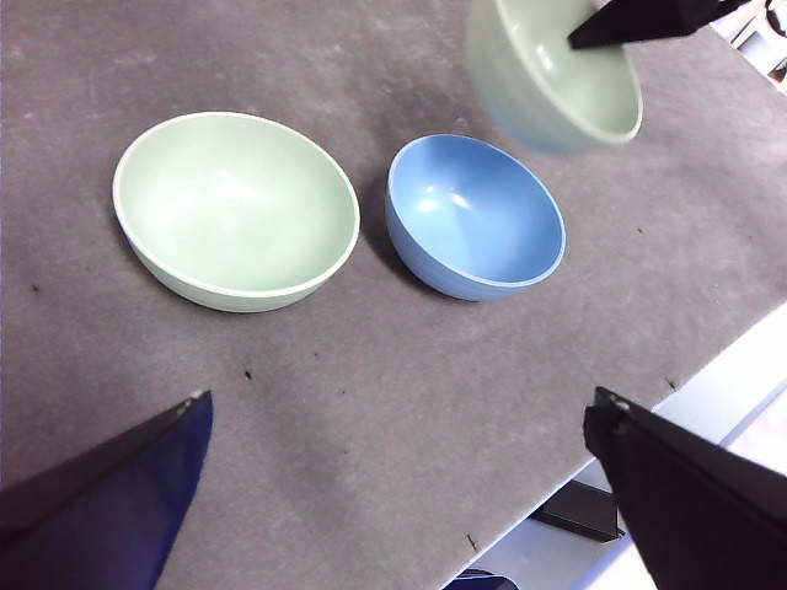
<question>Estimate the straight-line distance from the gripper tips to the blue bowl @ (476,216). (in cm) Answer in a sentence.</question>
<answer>The gap is 33.8 cm.</answer>
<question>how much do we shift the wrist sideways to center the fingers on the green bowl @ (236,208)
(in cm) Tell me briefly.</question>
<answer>Just about 11.2 cm to the left.</answer>
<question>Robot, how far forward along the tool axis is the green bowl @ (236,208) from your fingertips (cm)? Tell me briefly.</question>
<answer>Looks like 25.9 cm.</answer>
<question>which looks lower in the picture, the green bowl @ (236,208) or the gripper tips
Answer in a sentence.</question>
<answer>The gripper tips are lower in the picture.</answer>
